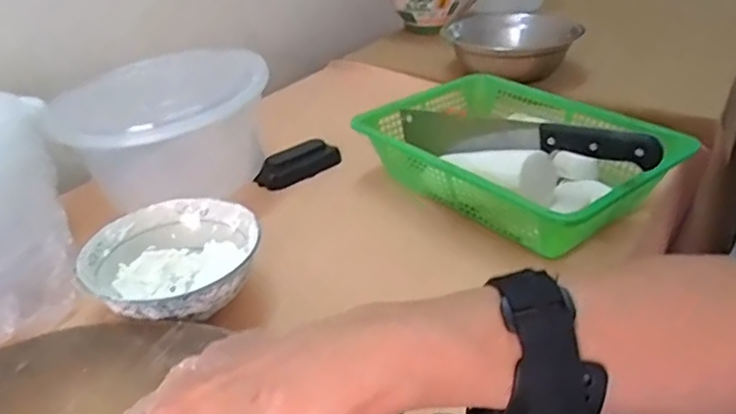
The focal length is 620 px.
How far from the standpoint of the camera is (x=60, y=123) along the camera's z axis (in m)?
0.612

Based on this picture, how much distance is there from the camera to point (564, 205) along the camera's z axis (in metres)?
0.611

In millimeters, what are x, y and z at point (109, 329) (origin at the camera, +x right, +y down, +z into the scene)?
(-196, 93, 471)

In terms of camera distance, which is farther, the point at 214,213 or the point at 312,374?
the point at 214,213

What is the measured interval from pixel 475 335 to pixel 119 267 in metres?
0.402

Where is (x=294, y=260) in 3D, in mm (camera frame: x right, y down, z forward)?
(-79, 57, 662)

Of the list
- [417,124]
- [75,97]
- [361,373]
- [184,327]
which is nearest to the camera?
[361,373]

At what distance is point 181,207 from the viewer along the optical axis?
582 mm

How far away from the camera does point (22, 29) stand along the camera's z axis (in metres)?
0.762

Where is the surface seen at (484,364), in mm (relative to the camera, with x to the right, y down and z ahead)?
(45, 60, 237)

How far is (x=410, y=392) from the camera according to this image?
23.6cm

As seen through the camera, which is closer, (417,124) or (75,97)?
(75,97)

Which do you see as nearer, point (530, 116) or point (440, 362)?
point (440, 362)

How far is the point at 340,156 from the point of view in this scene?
2.563 ft

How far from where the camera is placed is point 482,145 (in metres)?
0.654

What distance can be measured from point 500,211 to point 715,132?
41.0 cm

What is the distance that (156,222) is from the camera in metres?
0.580

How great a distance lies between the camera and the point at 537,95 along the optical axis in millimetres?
756

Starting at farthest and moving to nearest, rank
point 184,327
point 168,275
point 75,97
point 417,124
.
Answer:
point 417,124
point 75,97
point 168,275
point 184,327

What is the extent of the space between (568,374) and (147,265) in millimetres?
420

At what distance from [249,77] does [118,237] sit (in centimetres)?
23.0

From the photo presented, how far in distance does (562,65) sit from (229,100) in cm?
44.8

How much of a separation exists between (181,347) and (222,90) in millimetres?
328
